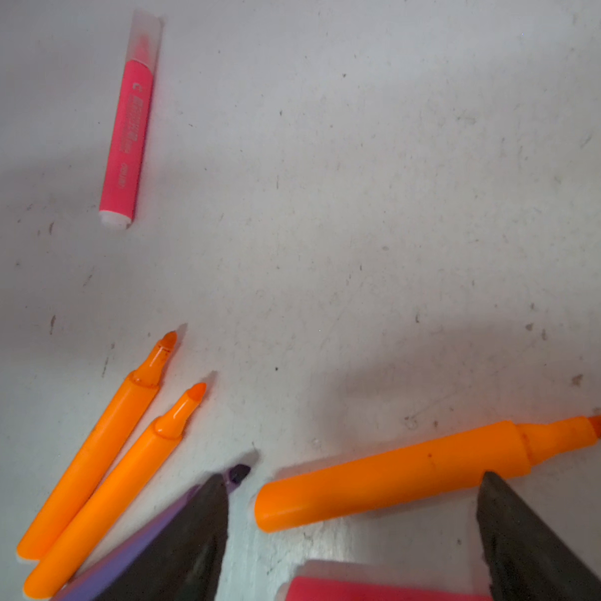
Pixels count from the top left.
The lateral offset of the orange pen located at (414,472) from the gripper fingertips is 0.8 in right.
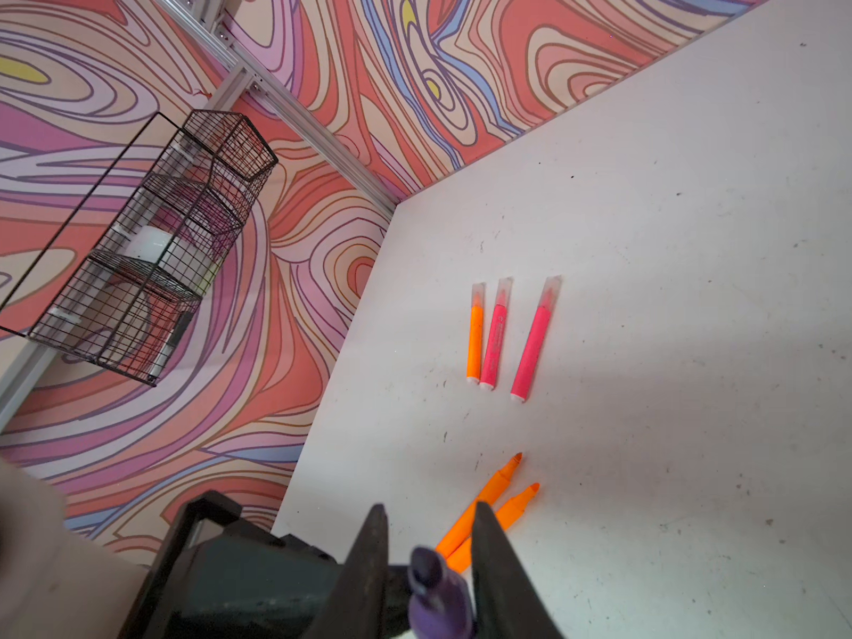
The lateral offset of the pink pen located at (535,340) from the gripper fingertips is 4.4 in right.
